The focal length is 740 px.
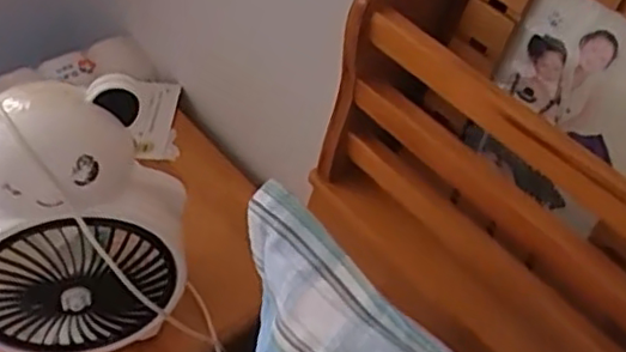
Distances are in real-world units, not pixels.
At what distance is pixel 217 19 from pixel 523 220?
63.0cm

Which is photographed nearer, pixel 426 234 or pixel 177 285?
pixel 426 234

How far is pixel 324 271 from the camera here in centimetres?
42.2

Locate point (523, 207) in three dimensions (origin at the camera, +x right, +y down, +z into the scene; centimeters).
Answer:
(12.7, 1.9, 44.4)

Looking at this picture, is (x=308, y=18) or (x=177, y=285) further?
(x=308, y=18)

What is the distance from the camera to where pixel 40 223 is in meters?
0.64

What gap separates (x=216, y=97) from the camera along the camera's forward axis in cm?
107.1

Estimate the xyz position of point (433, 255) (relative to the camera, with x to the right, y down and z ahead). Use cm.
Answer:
(8.7, 5.7, 53.5)

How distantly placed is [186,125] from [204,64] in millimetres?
92

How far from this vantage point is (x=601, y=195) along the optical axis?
385mm

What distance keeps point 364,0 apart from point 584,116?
16.2 cm

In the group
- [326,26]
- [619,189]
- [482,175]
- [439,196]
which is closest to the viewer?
[619,189]

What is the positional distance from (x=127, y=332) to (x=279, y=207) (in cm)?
39.2

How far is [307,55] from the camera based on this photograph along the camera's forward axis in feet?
3.03

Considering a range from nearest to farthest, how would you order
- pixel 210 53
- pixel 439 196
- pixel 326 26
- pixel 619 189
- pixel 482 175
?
pixel 619 189 < pixel 482 175 < pixel 439 196 < pixel 326 26 < pixel 210 53

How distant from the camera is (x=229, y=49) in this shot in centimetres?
102.0

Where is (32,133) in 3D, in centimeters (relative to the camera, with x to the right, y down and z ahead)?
(-22.8, -3.5, 60.6)

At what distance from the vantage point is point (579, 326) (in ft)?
1.48

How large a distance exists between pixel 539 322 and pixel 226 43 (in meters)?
0.66

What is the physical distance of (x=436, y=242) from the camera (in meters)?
0.53

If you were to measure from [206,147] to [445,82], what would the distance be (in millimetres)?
605

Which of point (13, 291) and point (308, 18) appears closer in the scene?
point (13, 291)

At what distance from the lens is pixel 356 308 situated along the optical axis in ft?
1.36
